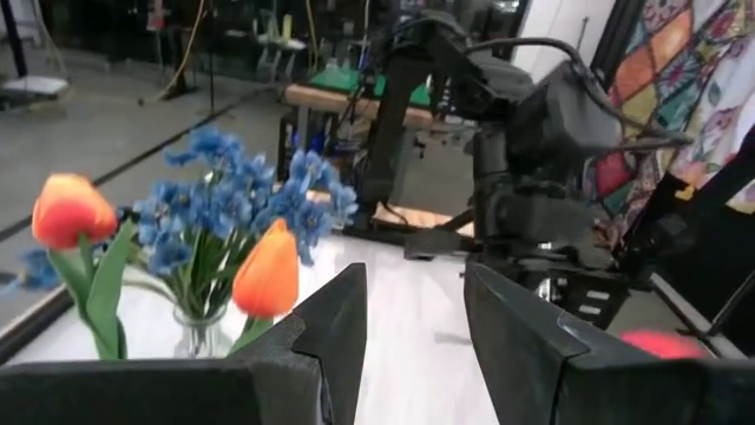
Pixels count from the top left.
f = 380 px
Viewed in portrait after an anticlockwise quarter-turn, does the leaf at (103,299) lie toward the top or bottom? bottom
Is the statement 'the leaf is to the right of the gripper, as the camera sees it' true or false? false
